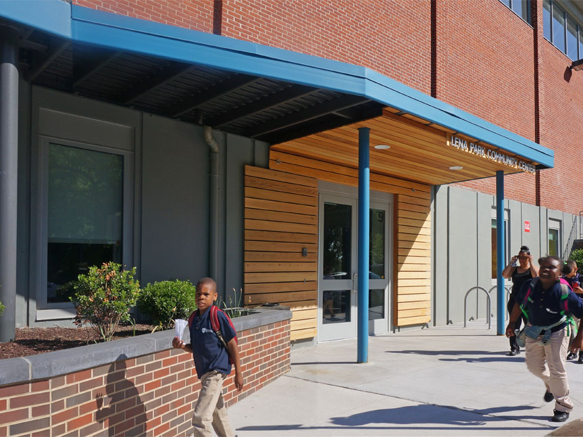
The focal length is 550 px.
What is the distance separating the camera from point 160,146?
7.43 meters

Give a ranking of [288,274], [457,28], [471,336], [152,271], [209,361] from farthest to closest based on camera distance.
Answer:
[457,28]
[471,336]
[288,274]
[152,271]
[209,361]

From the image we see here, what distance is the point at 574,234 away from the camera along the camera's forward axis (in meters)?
20.0

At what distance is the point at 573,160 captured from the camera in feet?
65.5

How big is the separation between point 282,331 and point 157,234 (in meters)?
2.08

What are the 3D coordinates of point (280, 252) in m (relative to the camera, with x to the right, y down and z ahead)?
(-0.18, 0.56, 9.00)

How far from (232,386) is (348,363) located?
2604mm

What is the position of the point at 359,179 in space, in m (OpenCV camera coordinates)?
(0.99, -0.57, 7.96)

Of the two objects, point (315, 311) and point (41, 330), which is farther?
point (315, 311)

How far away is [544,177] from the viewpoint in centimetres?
1782

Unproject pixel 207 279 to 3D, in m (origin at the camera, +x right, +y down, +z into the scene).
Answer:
(-0.65, 0.47, 4.24)

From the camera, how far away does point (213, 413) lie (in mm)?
4193

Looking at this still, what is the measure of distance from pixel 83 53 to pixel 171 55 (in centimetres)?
106

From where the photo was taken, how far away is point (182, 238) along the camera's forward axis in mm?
7576

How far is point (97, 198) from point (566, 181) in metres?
17.7

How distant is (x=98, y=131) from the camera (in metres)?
6.81

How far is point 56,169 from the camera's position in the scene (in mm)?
6414

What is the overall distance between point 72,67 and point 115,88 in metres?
0.75

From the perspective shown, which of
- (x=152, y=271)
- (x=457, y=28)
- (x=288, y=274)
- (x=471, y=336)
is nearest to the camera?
(x=152, y=271)

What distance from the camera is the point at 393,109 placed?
7.14 metres

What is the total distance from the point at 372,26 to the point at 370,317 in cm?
592

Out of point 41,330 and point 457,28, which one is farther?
point 457,28

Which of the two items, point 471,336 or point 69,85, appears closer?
point 69,85
